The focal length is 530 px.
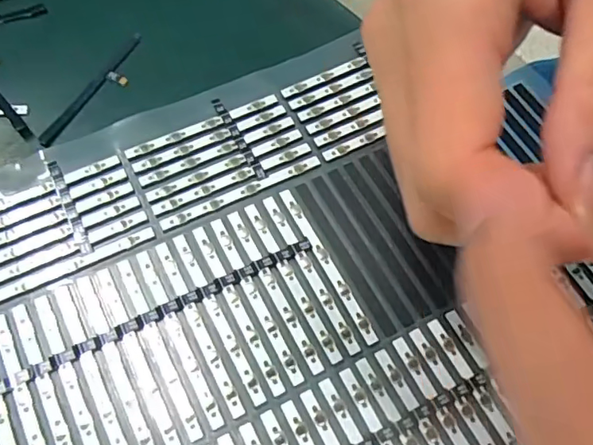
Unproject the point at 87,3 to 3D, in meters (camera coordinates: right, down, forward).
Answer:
(-0.090, -0.095, 0.231)

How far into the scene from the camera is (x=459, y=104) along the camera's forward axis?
11.4 centimetres

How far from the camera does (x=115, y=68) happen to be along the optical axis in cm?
21.3

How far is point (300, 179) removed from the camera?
19.2 cm

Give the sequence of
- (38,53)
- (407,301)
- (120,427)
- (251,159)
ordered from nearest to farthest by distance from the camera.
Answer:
(120,427) → (407,301) → (251,159) → (38,53)

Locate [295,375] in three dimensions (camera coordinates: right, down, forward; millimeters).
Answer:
(0, 46, 161)

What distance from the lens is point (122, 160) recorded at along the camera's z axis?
0.628 feet

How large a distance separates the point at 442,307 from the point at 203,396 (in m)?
0.080

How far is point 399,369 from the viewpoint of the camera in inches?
6.42

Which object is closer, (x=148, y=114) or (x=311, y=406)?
(x=311, y=406)

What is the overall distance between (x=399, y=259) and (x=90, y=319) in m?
0.101

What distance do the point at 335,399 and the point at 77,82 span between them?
15.4 centimetres

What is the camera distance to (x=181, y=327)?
0.165 m

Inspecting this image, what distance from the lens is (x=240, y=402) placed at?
0.514 ft

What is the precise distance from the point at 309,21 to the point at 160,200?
103mm

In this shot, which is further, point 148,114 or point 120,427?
point 148,114

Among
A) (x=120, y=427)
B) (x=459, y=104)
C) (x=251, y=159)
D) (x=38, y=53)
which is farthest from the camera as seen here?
(x=38, y=53)

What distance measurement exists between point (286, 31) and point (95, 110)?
8.4 centimetres

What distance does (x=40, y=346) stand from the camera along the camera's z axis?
15.9 centimetres

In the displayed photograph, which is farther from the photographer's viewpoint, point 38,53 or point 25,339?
point 38,53

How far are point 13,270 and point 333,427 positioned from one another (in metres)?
0.111

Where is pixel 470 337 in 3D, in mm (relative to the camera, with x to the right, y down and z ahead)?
(55, 36, 168)

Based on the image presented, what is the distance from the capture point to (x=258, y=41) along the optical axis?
0.220 m
